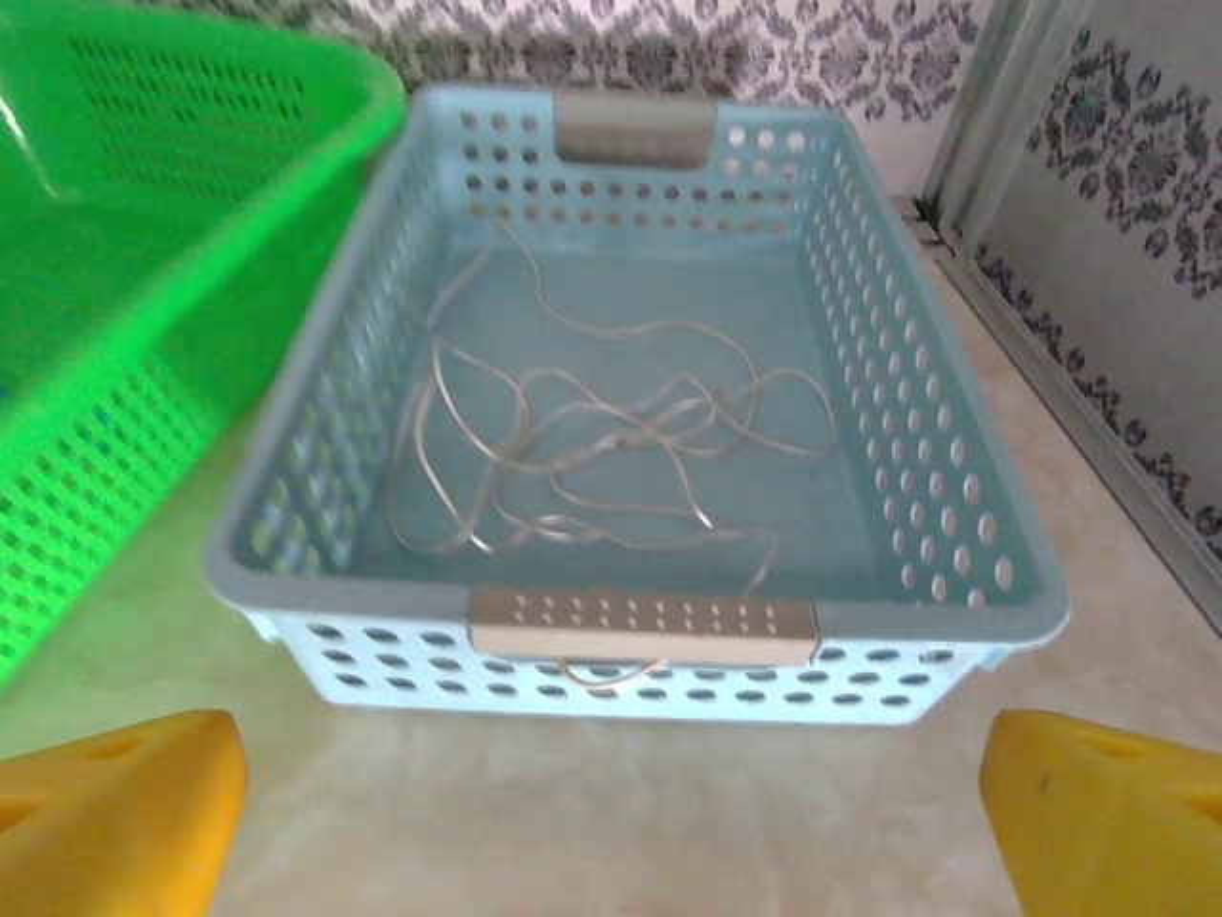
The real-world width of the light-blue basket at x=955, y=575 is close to 0.207 m.
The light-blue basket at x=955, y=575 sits 0.222 m from the camera.
